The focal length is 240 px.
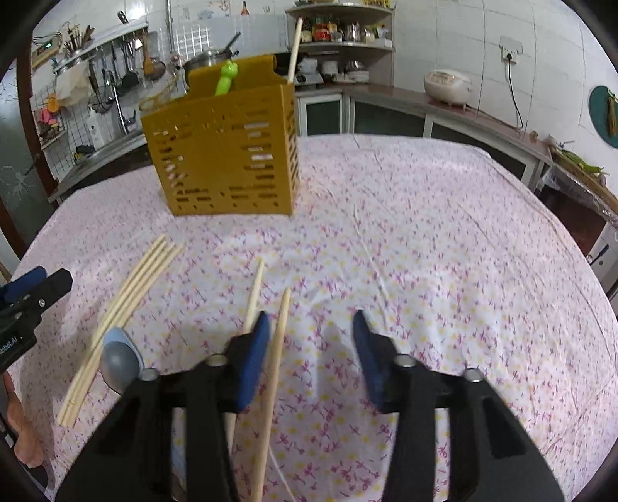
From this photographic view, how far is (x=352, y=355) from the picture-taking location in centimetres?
14.0

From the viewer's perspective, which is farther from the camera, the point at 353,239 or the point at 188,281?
the point at 353,239

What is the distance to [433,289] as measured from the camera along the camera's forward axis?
0.556 ft

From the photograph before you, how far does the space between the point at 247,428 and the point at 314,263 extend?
13.5cm

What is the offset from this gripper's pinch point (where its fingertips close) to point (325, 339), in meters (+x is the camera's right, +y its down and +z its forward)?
(0.009, 0.020, 0.020)

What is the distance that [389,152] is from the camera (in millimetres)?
352

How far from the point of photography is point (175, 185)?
0.745 ft

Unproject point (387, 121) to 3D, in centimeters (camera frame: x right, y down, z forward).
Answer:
(40.7, -68.9, 105.4)

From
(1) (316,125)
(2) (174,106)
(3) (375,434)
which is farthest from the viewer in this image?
(1) (316,125)

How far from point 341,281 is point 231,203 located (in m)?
0.145

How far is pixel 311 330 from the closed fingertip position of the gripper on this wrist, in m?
0.029

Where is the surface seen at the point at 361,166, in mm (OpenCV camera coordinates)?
(74, -125, 318)

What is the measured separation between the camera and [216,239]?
221 millimetres

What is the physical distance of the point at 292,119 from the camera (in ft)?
0.702

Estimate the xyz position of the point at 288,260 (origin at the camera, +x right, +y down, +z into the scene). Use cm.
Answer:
(-1.8, 0.6, 19.9)

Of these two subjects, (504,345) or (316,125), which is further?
(316,125)

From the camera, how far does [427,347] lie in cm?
13.7

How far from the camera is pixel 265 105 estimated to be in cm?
16.8

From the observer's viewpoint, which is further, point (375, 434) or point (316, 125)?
point (316, 125)

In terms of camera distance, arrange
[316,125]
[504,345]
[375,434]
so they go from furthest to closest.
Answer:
[316,125] → [504,345] → [375,434]

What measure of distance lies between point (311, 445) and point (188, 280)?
15.9 cm

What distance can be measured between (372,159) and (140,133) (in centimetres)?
106.9

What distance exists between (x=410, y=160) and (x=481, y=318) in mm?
275

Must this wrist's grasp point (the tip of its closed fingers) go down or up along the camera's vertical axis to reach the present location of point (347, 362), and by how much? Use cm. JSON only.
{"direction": "down", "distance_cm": 3.2}

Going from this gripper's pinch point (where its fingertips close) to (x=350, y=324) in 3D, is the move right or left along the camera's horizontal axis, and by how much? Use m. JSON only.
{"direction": "right", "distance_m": 0.026}

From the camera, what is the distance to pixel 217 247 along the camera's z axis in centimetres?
21.3

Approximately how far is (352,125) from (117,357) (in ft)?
4.733
